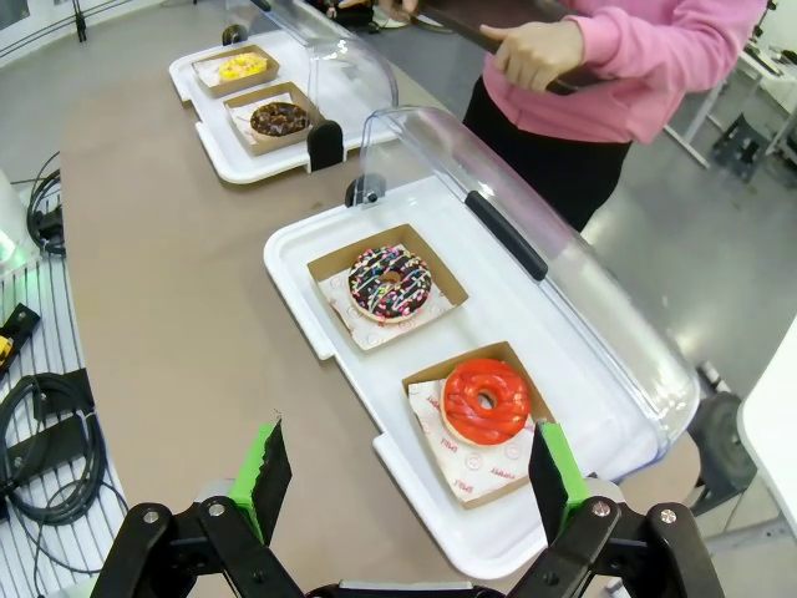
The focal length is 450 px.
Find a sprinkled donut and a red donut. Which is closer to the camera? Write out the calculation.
Sprinkled donut: pixel (389, 277), depth: about 51.1 cm
Red donut: pixel (486, 405), depth: about 45.5 cm
Depths: 45.5 < 51.1
Answer: red donut
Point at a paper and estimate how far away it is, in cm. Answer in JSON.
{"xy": [477, 472], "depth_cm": 42.4}
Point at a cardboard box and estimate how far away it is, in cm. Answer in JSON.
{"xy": [262, 143], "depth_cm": 62.0}
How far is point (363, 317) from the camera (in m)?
0.494
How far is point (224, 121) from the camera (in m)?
0.676
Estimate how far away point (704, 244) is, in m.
2.082
